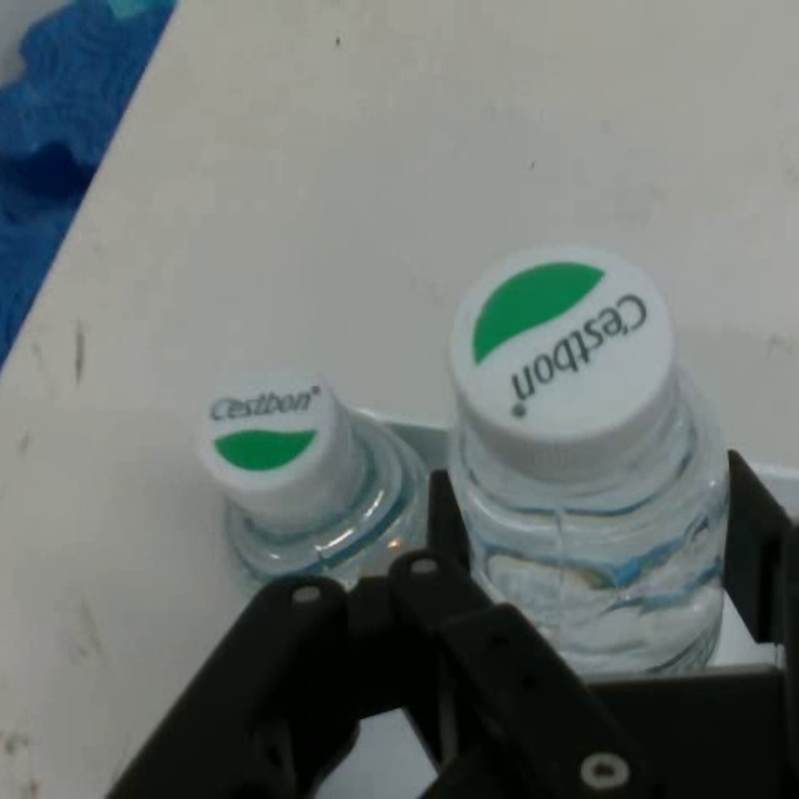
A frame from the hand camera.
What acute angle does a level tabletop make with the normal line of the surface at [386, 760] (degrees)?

89 degrees

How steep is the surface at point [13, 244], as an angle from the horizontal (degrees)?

6 degrees

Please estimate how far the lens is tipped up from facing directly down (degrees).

26 degrees

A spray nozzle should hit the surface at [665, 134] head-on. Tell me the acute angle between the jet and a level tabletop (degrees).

90 degrees

